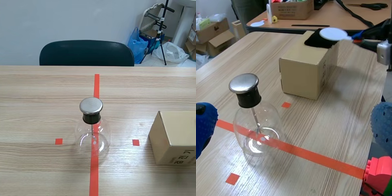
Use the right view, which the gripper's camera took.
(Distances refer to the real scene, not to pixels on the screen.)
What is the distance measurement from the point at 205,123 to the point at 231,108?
0.42 m

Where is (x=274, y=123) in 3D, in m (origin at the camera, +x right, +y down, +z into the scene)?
(-0.037, 0.047, 0.357)

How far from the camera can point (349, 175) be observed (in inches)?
13.32

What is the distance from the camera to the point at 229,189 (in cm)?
33.0

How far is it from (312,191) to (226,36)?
228.9cm

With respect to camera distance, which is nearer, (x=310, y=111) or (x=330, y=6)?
(x=310, y=111)

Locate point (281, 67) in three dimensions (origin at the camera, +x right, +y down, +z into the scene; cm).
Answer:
(-3.1, -7.4, 48.1)

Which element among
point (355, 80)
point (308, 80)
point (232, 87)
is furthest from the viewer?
point (355, 80)

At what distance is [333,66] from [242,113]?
0.33 metres

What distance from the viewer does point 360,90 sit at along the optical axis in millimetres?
515

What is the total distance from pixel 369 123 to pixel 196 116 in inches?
15.62

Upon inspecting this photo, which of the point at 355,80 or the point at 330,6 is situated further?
the point at 330,6

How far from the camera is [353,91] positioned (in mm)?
514

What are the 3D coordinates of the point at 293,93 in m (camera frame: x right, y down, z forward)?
(-0.002, -0.011, 0.516)

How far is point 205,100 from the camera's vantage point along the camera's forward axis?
1.752 feet

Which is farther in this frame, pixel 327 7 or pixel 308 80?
pixel 327 7

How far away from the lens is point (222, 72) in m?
0.65

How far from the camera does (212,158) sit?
0.38 metres

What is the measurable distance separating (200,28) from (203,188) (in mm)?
2108

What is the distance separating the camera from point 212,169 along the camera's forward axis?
36.2 cm

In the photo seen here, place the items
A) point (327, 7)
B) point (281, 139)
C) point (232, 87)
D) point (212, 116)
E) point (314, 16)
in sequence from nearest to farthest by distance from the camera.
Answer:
point (212, 116) < point (232, 87) < point (281, 139) < point (314, 16) < point (327, 7)

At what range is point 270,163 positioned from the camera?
0.37 meters

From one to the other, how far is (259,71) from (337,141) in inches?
13.82
